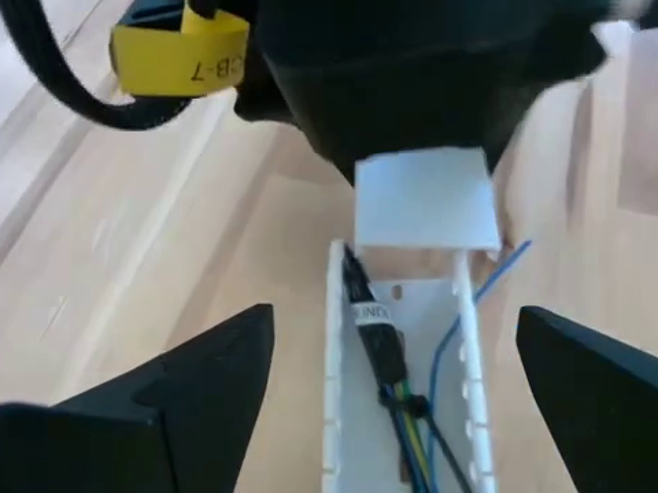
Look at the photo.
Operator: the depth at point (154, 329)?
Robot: Roughly 217 millimeters from the viewpoint.
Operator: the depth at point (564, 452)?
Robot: Roughly 85 millimeters from the viewpoint.
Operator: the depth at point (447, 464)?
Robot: Roughly 172 millimeters from the viewpoint.
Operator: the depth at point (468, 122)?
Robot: Roughly 93 millimeters from the viewpoint.
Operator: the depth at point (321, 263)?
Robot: Roughly 221 millimeters from the viewpoint.
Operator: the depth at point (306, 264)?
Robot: Roughly 222 millimeters from the viewpoint.
